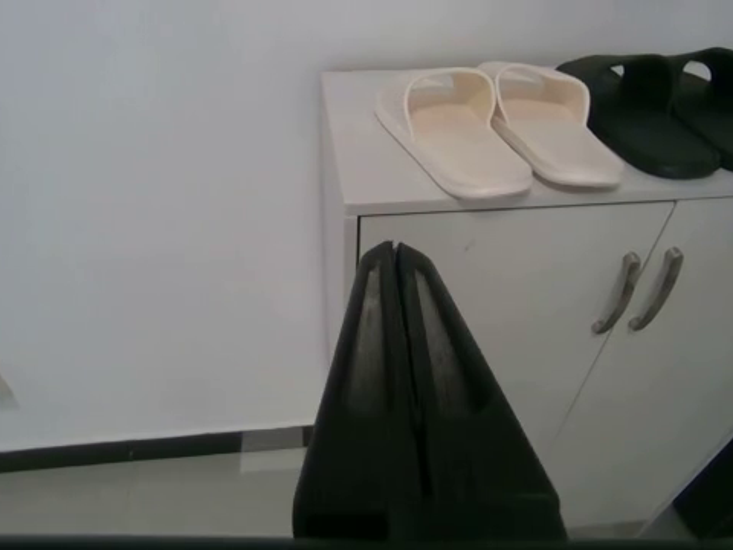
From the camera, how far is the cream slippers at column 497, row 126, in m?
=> That's 0.393 metres.
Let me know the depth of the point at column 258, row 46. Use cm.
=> 50.7 centimetres, roughly.
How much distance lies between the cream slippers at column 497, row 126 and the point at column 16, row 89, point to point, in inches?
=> Around 18.7 inches.
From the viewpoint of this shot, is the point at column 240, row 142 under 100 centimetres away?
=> Yes.
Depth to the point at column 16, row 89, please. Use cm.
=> Depth: 49.1 centimetres.
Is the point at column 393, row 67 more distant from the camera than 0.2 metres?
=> Yes.
